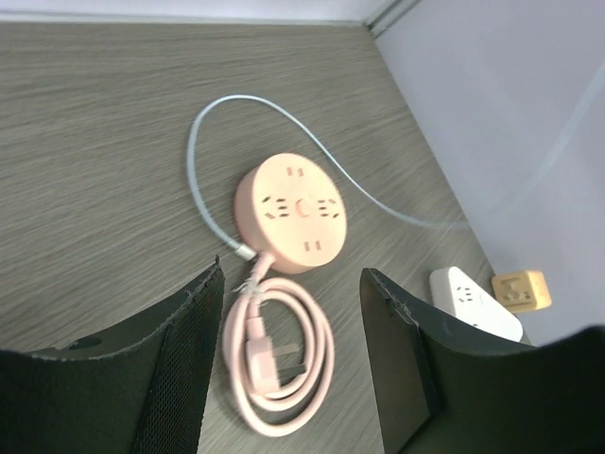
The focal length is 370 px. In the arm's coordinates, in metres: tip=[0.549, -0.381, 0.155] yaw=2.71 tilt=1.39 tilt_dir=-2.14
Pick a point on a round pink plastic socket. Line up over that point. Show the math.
Round pink plastic socket: pixel (291, 212)
Going straight down, the gripper lands at: (173, 329)
Offset right in the picture ≈ 0.071 m
Offset up in the picture ≈ 0.098 m
Picture right, in the arm's axes = (cos(yaw), sin(yaw)) = (cos(2.71), sin(2.71)) = (-0.908, 0.418)
Picture up, in the arm's axes = (-sin(yaw), cos(yaw)) = (-0.418, -0.908)
Move = offset right × picture right + offset up × picture up = 0.071 × (-0.908, 0.418) + 0.098 × (-0.418, -0.908) = (-0.105, -0.059) m
New position = tip + move = (0.549, -0.381) + (-0.105, -0.059) = (0.444, -0.440) m
Distance to move = √((-0.105)² + (-0.059)²) = 0.120 m
Lined up before the move (within 0.02 m)? 0.120 ≥ 0.02, so no
